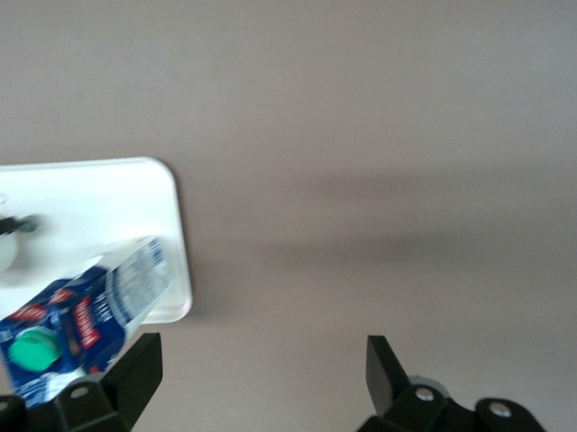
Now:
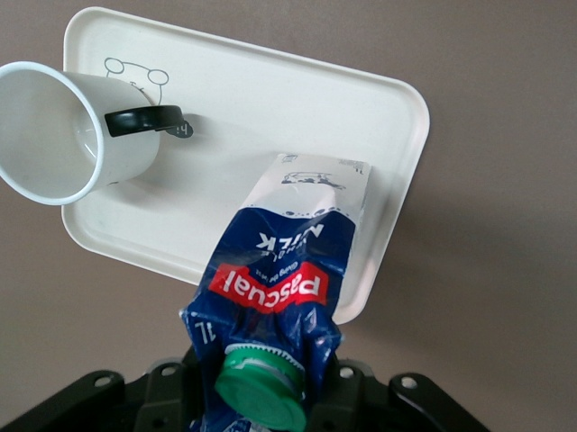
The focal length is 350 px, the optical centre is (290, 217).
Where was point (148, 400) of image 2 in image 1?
on the gripper
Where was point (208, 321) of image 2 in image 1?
moved
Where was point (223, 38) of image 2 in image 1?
[29, 164]
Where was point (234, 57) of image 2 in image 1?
[42, 172]
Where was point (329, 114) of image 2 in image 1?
[115, 189]
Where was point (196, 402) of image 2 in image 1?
on the gripper
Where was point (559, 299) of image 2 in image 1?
[305, 254]
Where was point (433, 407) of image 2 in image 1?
on the gripper
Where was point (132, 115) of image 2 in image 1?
out of view
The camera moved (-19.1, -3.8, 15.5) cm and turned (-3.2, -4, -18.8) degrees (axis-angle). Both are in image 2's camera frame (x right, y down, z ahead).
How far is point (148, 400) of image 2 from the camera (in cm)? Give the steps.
Same point in image 1: it moves with the camera, so can't triangulate
Depth ≈ 10.0 cm
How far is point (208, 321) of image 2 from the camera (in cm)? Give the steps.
Same point in image 1: it moved, so can't triangulate
Depth ≈ 11.3 cm
